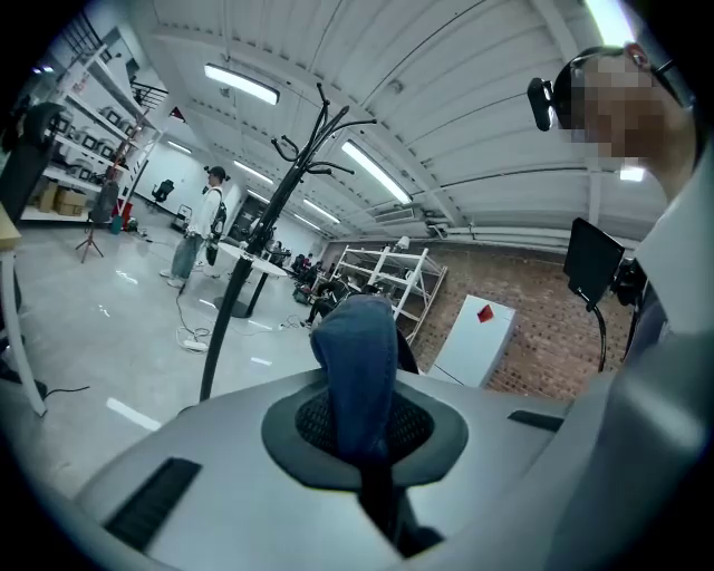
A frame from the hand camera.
What depth does the camera see the spot at (x=399, y=269) at, in m? Round it. The estimated depth of the spot at (x=399, y=269) from the camera is 3.4 m.
In this photo, does the spot at (x=444, y=211) lie less than 1 m from the point the shot was taken from? (Y/N) N
If I drew a straight line from the spot at (x=444, y=211) to the spot at (x=454, y=361), how long would it be, in m? Round it. The distance separating the spot at (x=444, y=211) and the spot at (x=454, y=361) is roughly 2.1 m.
Now determine: the spot at (x=422, y=315) or the spot at (x=454, y=361), which is farther from the camera? Checking the spot at (x=422, y=315) against the spot at (x=454, y=361), the farther from the camera turns out to be the spot at (x=422, y=315).
